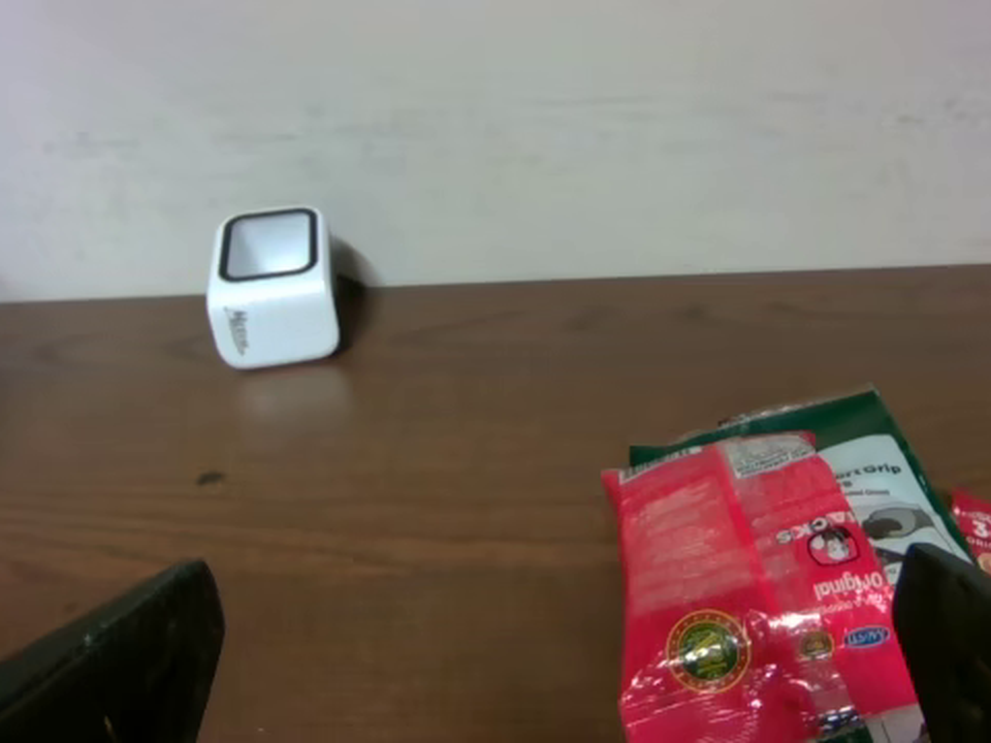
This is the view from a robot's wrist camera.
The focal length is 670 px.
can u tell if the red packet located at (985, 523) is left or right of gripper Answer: Right
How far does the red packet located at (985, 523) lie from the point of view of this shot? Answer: 314 millimeters
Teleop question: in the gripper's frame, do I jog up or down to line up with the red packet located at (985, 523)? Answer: Down
